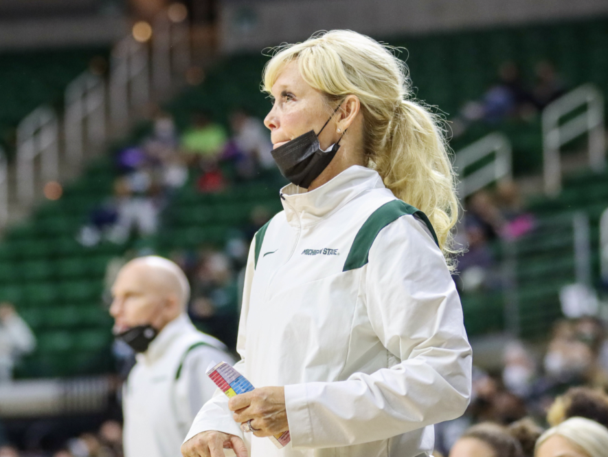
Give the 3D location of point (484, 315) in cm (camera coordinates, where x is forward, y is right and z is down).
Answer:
(1444, 159, 76)

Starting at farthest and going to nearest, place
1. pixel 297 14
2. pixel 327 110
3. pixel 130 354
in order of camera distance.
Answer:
1. pixel 297 14
2. pixel 130 354
3. pixel 327 110

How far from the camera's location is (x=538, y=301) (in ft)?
46.8

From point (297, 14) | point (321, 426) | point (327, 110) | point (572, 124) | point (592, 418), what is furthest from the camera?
point (297, 14)

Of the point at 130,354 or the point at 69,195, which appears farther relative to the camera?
the point at 69,195

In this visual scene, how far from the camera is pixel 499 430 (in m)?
5.86

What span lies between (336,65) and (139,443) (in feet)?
10.4

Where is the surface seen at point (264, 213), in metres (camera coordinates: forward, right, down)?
(18.73, -0.45, -0.17)

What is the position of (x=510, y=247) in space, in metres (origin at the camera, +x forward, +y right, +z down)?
(14.75, 1.85, 0.17)

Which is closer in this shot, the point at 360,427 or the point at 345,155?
the point at 360,427

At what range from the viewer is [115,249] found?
20.2 m

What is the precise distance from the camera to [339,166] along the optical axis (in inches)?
151

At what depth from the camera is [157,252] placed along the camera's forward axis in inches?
746

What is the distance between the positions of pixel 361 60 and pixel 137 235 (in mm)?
17065

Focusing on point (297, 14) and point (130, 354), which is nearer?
point (130, 354)

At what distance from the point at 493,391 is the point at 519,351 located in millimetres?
1540

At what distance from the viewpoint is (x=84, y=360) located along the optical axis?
17159mm

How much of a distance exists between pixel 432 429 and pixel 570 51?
21.6 metres

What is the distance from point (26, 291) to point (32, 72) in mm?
10276

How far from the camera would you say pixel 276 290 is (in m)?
3.60

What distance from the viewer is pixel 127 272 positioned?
719cm

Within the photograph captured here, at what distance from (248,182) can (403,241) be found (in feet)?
61.2

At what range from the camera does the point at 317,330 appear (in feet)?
10.9
